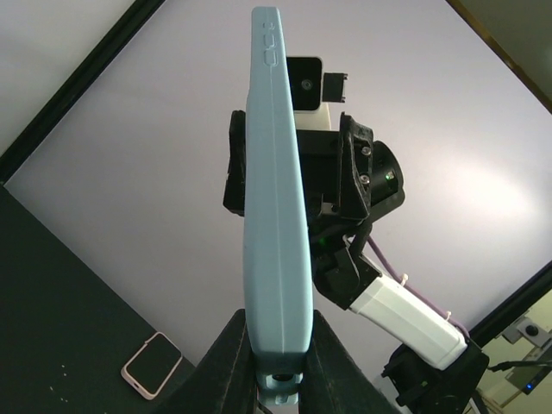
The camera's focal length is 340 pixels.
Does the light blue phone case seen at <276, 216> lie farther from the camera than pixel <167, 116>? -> no
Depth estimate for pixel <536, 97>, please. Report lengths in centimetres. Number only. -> 70.6
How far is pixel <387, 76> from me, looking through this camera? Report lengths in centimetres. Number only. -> 71.0
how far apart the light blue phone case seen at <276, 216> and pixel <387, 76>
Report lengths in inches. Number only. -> 28.8
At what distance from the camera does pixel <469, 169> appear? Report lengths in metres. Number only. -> 0.727
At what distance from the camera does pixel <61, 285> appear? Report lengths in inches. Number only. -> 24.3
